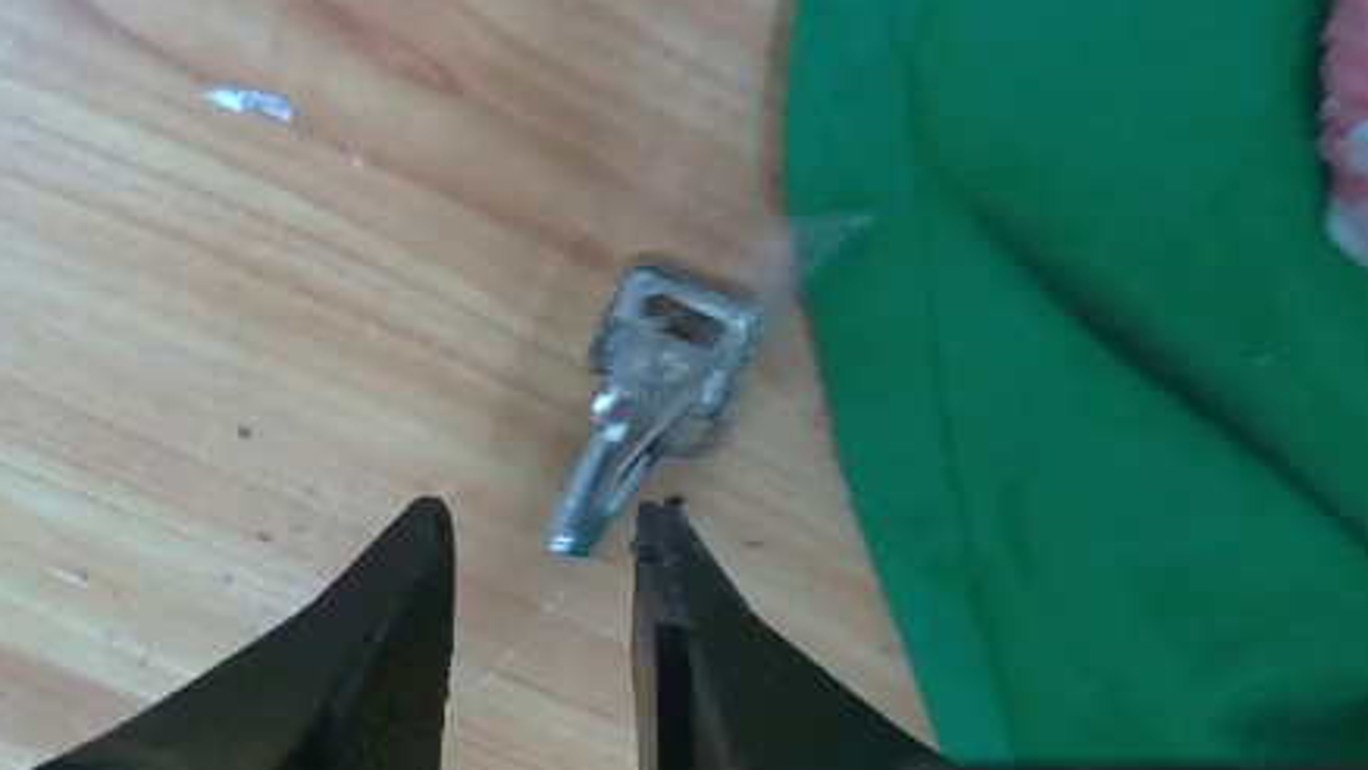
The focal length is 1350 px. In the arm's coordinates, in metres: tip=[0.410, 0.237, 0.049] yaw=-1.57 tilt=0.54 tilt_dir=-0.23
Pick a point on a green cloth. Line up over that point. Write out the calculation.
Green cloth: pixel (1253, 530)
Going straight down, the gripper lands at: (529, 448)
Error right in the picture ≈ 0.095 m
Error up in the picture ≈ -0.013 m
Picture right, in the arm's axes = (cos(yaw), sin(yaw)) = (cos(-1.57), sin(-1.57)) = (0.001, -1.000)
Picture up, in the arm's axes = (-sin(yaw), cos(yaw)) = (1.000, 0.001)
Move = error right × picture right + error up × picture up = 0.095 × (0.001, -1.000) + (-0.013) × (1.000, 0.001) = (-0.013, -0.095) m
Goal = tip + move = (0.410, 0.237) + (-0.013, -0.095) = (0.397, 0.142) m
Length of the move = √((-0.013)² + (-0.095)²) = 0.096 m
Lined up before the move (within 0.02 m)? 0.096 ≥ 0.02, so no
